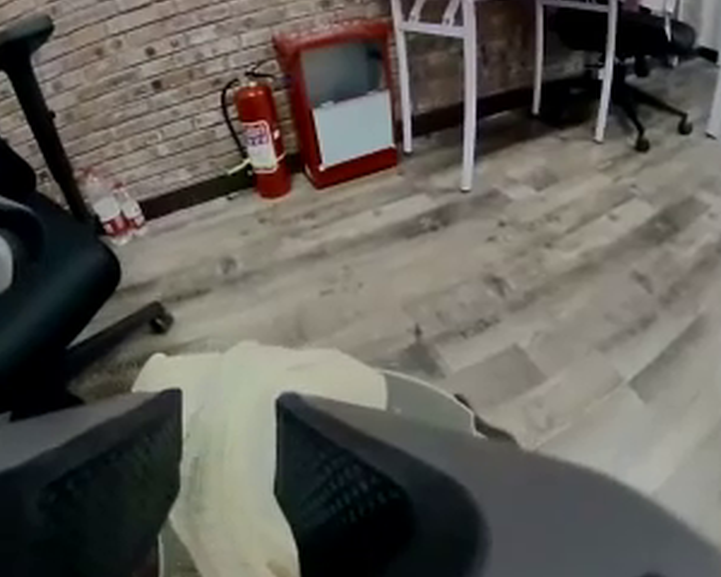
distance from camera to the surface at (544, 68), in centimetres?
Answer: 170.8
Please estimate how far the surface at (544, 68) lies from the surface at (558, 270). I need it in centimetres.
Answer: 134.9
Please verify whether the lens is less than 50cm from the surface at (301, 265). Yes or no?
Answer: no
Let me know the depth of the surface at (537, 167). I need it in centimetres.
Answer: 134.5
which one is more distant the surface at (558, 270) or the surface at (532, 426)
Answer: surface at (558, 270)
